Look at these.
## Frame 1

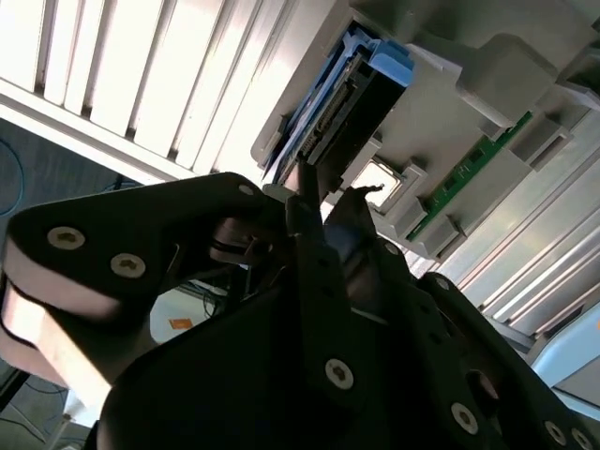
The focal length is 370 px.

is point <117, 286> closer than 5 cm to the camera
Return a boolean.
false
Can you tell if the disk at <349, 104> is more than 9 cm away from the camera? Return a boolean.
true
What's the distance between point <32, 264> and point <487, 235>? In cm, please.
It's about 36.4 cm.
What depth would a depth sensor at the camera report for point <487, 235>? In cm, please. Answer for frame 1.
It's roughly 35.1 cm from the lens.
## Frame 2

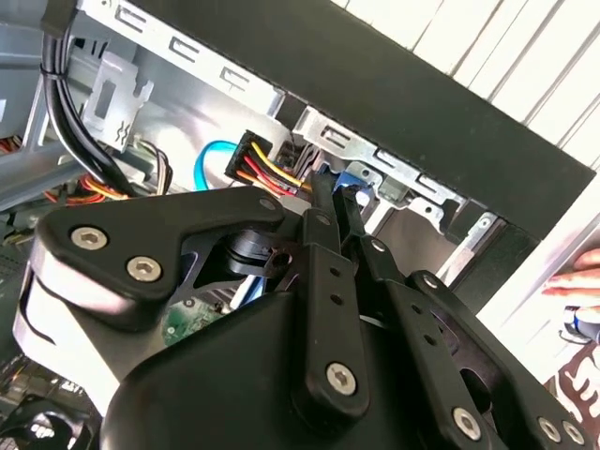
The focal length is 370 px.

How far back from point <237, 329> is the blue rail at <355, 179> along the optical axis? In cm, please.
About 10.3 cm.
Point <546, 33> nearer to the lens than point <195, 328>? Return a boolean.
true
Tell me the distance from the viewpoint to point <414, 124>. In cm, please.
I'd say 14.8 cm.
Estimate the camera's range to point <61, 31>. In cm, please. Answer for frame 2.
Somewhere near 14.2 cm.
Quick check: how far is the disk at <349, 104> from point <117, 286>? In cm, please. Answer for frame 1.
Estimated: 11.4 cm.
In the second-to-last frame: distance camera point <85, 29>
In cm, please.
Point <85, 29> sits about 28.0 cm away.
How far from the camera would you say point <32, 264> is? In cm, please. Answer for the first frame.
About 6.5 cm.
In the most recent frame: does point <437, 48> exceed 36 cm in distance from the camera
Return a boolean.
false
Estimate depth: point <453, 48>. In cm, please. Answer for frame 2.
Roughly 28.6 cm from the viewpoint.
